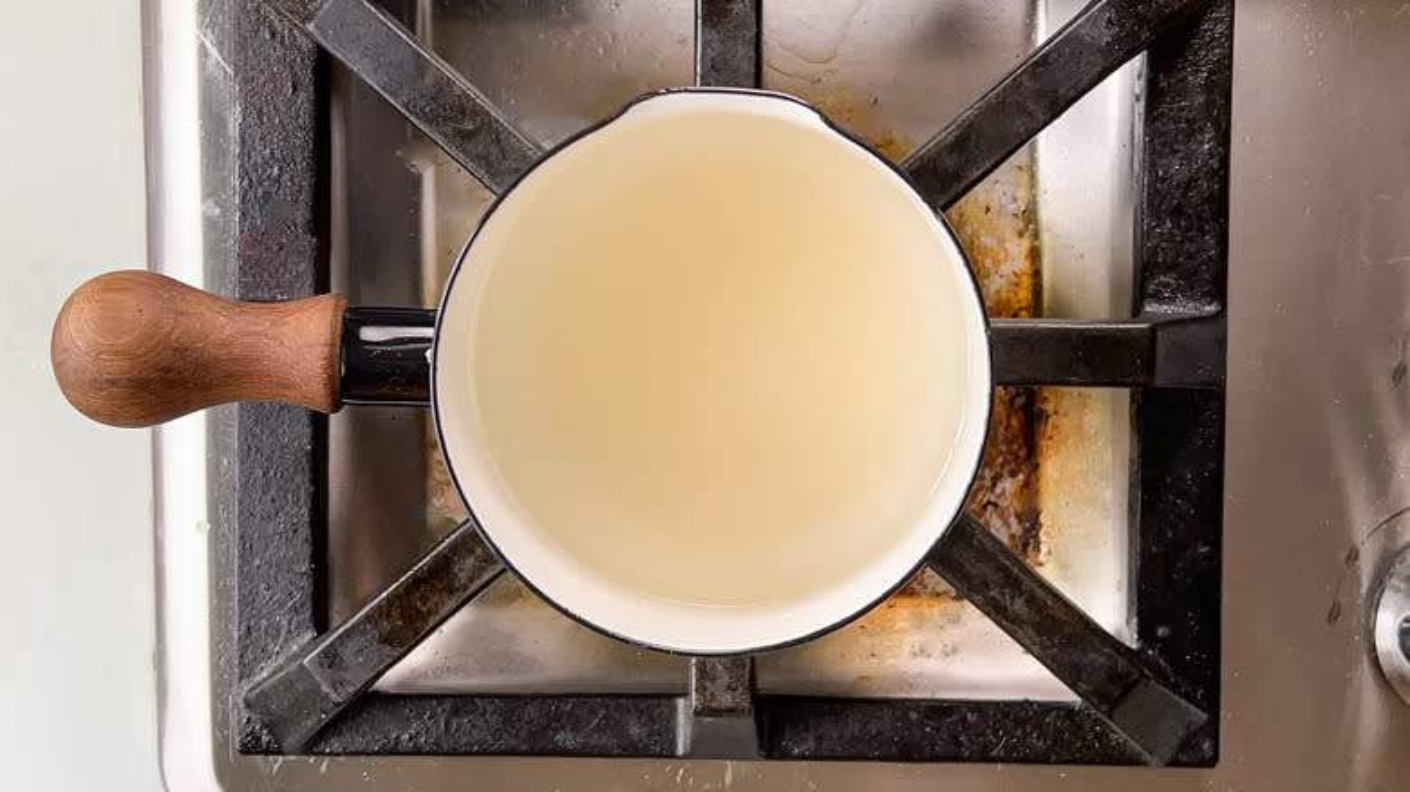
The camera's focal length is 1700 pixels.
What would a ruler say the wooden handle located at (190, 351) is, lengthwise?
Approx. 74 millimeters
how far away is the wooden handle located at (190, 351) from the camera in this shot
Approx. 434 millimeters
